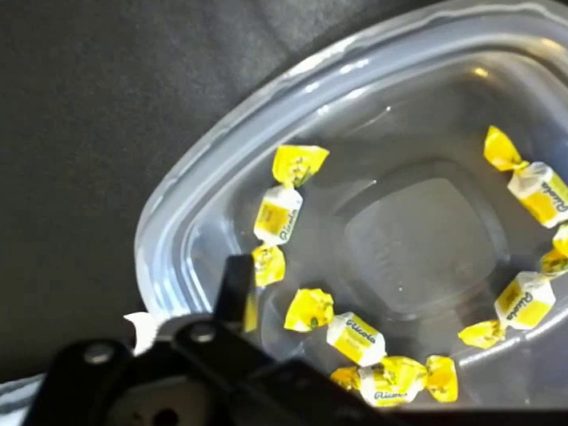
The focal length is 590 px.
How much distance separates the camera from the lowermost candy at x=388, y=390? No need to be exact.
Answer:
0.25 meters
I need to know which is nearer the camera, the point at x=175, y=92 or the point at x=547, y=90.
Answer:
The point at x=547, y=90
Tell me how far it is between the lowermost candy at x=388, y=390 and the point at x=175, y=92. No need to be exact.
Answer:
0.15 meters
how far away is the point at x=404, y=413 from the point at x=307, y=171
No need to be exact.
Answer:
0.14 meters
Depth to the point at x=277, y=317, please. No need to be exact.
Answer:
0.26 meters
